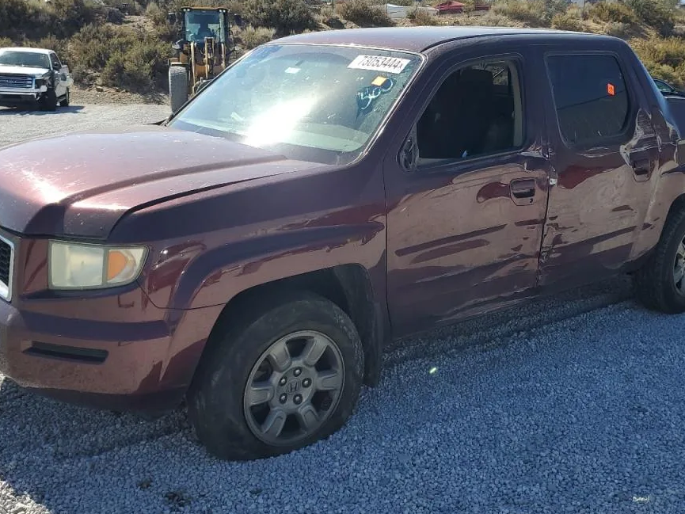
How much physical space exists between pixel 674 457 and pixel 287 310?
6.33ft

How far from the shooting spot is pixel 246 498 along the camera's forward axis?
3068 millimetres

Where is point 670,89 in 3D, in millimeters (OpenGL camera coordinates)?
(5411, 2771, -12218)

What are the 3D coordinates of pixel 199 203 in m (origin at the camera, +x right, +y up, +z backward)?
(-0.55, 0.21, -2.93)

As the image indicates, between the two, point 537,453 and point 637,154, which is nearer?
point 537,453

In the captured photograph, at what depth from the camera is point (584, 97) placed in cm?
436

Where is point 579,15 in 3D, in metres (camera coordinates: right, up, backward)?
(12.60, 12.86, -39.48)

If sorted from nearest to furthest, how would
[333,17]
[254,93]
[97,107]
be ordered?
[254,93]
[97,107]
[333,17]

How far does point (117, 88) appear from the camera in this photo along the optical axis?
24.9 metres

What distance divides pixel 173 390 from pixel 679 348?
325 centimetres

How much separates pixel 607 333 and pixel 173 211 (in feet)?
10.4

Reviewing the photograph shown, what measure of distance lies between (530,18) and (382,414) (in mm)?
38322

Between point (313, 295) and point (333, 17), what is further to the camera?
point (333, 17)

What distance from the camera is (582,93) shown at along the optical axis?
4350mm

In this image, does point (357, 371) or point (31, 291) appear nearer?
point (31, 291)

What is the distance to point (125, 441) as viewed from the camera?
11.4 ft

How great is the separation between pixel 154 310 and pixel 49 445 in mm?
1022

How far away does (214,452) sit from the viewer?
3234mm

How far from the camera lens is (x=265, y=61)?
440 cm

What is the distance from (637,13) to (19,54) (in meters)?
30.2

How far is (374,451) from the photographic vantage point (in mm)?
3425

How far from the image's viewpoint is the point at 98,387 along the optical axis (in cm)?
293

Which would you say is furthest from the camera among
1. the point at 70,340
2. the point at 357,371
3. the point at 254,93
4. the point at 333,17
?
the point at 333,17
